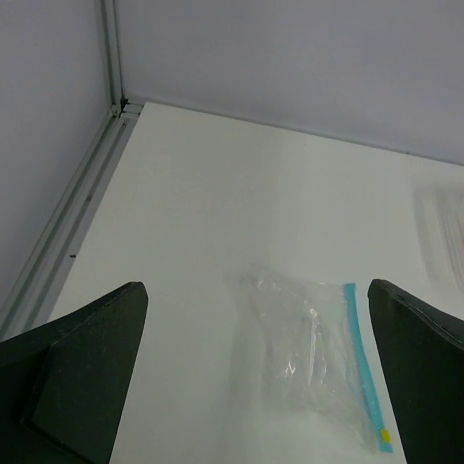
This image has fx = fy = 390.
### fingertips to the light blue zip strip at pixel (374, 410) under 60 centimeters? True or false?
True.

